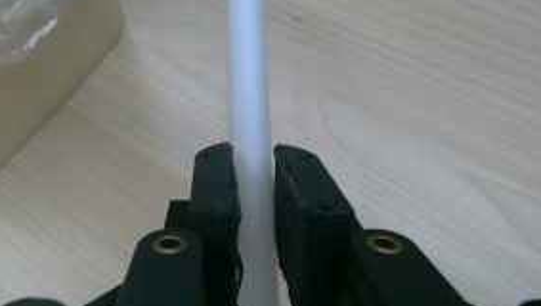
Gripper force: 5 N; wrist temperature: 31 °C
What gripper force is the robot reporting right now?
The gripper force reading is 5 N.

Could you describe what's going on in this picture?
A black gripper reaches in from the bottom of the view, with its two fingers on either side of a long, smooth white rod. Beneath it is a pale surface with a wood grain, and part of a tan, box-like object with some clear plastic shows in the upper left corner.

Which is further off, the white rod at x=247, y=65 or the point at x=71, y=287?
the point at x=71, y=287

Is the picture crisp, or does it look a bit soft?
A bit soft and grainy

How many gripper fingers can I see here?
There are two gripper fingers.

